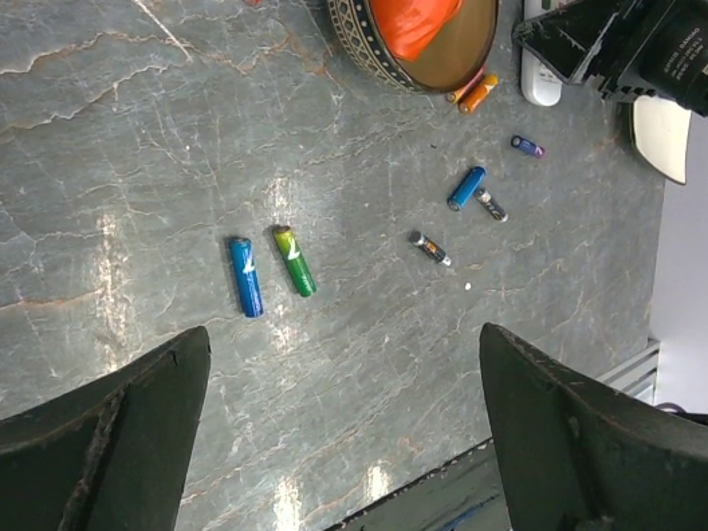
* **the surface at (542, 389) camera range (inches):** 3.9
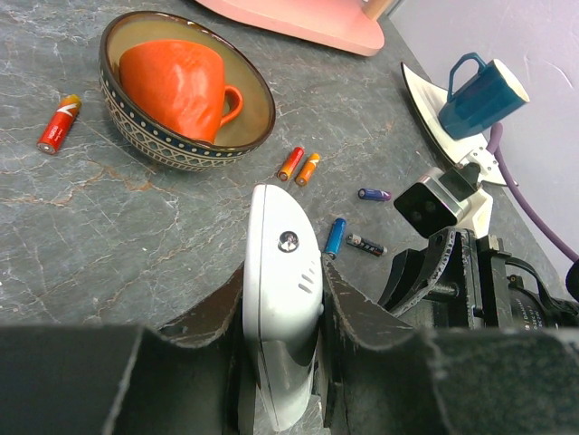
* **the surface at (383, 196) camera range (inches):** 14.9
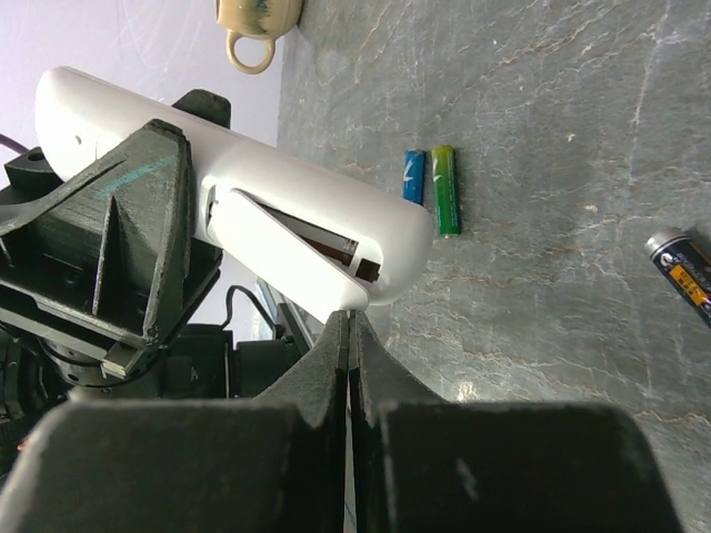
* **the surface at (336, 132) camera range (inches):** 14.6
